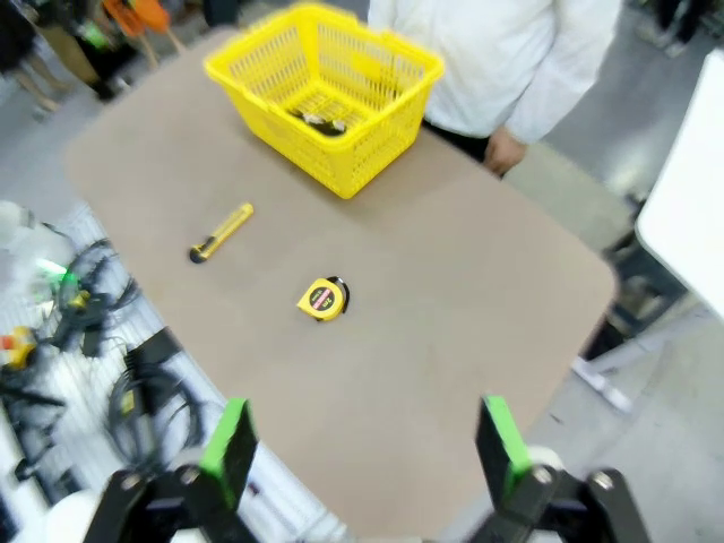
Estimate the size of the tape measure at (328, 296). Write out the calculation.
Real span ≈ 7.2 cm
Edges: (313, 317), (341, 280)
Span in pixels = √((341 − 313)² + (317 − 280)²) = 46 px
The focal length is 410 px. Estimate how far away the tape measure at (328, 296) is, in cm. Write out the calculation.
Depth = focal length × real span ÷ span in pixels = 410 × 7.2 ÷ 46 = 64.2 cm
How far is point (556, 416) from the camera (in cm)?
141.3
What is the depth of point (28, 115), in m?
2.409
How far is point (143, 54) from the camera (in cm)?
238.6
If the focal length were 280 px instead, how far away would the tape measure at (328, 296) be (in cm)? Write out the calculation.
Depth = focal length × real span ÷ span in pixels = 280 × 7.2 ÷ 46 = 43.8 cm
